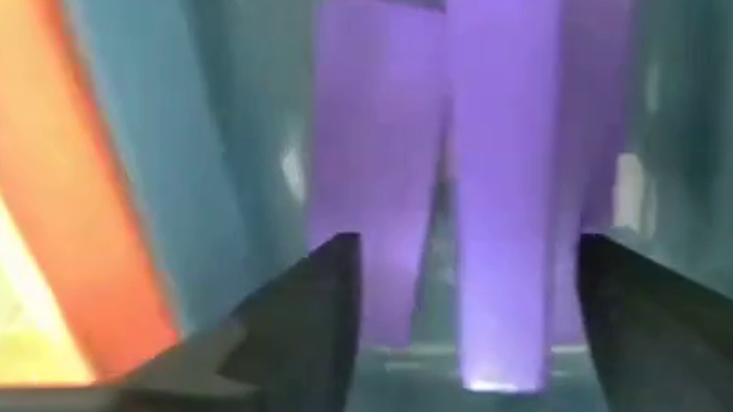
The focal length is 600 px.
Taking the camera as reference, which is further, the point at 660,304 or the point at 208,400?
the point at 660,304

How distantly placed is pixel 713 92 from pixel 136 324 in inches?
4.04

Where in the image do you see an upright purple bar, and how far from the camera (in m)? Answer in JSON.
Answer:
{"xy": [502, 122], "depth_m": 0.080}

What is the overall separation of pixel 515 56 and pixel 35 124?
0.209 ft

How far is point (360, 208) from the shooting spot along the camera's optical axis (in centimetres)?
11.9

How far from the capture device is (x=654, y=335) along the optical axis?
0.075 meters

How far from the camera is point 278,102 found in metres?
0.123

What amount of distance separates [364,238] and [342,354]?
36 mm

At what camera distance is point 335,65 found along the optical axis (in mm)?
106

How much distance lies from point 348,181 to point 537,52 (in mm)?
52

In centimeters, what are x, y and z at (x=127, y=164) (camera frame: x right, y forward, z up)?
(-3.7, 9.5, 0.7)

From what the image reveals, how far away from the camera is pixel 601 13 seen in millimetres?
89

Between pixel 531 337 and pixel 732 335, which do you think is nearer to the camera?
pixel 732 335

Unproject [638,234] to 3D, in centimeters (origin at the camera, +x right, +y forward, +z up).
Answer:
(5.6, 11.9, -0.6)

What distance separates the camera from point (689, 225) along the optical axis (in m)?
0.109

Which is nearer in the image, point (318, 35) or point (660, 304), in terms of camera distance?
point (660, 304)

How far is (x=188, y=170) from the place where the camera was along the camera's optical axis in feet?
0.360

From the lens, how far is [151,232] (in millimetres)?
101
